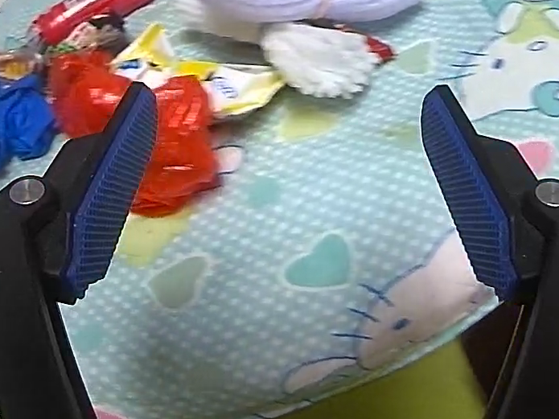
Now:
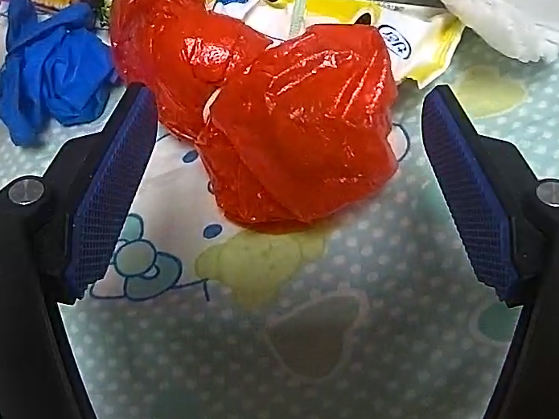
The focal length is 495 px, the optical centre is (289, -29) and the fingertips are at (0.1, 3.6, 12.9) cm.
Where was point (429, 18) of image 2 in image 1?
[259, 72]
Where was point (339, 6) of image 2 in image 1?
[201, 67]
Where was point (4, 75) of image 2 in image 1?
out of view
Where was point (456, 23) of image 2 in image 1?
[280, 75]
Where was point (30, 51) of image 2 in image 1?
out of view
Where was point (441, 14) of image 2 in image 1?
[271, 69]
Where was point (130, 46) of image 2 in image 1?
[65, 101]
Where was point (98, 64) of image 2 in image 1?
[44, 115]
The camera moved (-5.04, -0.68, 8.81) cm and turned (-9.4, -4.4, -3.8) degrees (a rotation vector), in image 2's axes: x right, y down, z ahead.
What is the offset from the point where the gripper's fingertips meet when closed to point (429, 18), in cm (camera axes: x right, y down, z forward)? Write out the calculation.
Match in image 1: (259, 72)
Lens distortion: small
Corrected for the turn = (259, 72) rotated by (9.4, 4.4, 3.8) degrees = (293, -12)
Parallax in x = 293 - 429 = -136 px
Pixels from centre = 293 - 289 = 4 px
Depth = (focal length * move right - pixels from centre * move ahead) / parallax = (495 * (-5.04) - 4 * 8.81) / (-136) = (-2494.8 - 35.24) / (-136) = -2530.04 / (-136) = 18.6 cm
Right of the camera = (x - centre x) * depth / focal length = (429 - 289) * 18.6 / 495 = 5.3 cm
Down from the camera = (y - centre y) * depth / focal length = (18 - (-29)) * 18.6 / 495 = 1.8 cm
Offset = (right, down, depth) - fingertips = (5.3, 1.8, 18.6) - (0.1, 3.6, 12.9) = (5.2, -1.8, 5.7) cm
Between the fingers? no
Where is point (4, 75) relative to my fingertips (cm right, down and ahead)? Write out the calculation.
Match in image 1: out of view, so can't triangulate
Estimated depth: about 20.0 cm
Right of the camera: about -13.3 cm
Down from the camera: about 4.9 cm
Offset = (right, down, depth) - fingertips = (-13.3, 4.9, 20.0) - (0.1, 3.6, 12.9) = (-13.4, 1.3, 7.1) cm
Between the fingers? no
